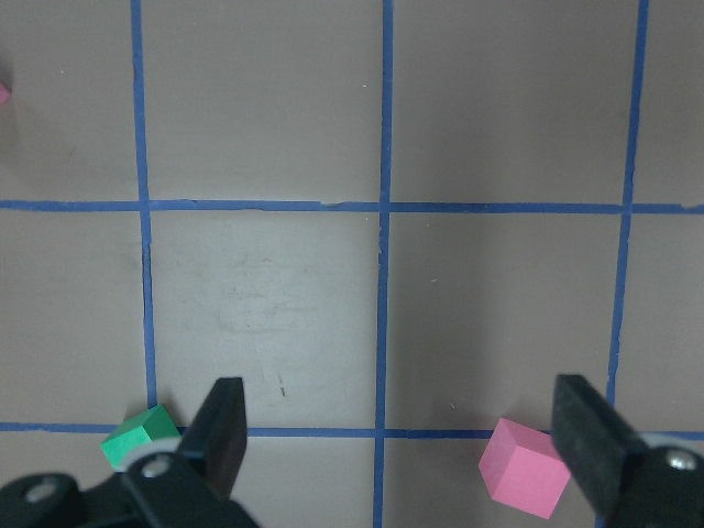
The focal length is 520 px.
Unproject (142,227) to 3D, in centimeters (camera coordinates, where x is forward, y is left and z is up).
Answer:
(51.5, 21.9, 3.5)

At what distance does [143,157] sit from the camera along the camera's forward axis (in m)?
0.506

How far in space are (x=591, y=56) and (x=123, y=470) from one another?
0.529m

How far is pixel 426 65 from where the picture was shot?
49.2cm

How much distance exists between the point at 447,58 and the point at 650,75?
19.6 centimetres

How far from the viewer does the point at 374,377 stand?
535 mm

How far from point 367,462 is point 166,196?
34.5 centimetres

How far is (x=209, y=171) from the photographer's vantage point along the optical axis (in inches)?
19.97

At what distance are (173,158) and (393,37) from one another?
243 millimetres

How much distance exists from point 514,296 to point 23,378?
517 mm

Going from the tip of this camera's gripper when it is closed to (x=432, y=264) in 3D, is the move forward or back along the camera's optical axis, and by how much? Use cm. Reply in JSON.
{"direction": "forward", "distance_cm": 35.9}

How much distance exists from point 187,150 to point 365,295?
8.95 inches

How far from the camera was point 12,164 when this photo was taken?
0.507m

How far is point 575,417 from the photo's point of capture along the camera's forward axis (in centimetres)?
12.8

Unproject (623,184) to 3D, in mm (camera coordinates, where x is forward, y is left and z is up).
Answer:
(506, -258, 77)

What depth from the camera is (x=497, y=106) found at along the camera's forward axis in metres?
0.497

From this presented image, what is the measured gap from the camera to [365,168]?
0.506m

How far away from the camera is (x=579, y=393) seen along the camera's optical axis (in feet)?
0.424

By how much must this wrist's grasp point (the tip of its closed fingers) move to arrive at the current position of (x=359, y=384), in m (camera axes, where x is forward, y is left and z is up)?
(0.376, 0.013, -0.089)

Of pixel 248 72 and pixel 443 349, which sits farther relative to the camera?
pixel 443 349

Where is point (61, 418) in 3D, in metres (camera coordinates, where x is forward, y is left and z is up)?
(0.542, 0.318, -0.165)

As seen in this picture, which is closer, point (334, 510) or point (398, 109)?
point (398, 109)

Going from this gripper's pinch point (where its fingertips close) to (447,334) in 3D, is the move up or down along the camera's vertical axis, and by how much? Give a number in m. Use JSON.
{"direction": "down", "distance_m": 0.036}

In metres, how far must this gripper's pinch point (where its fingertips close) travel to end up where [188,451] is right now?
0.069
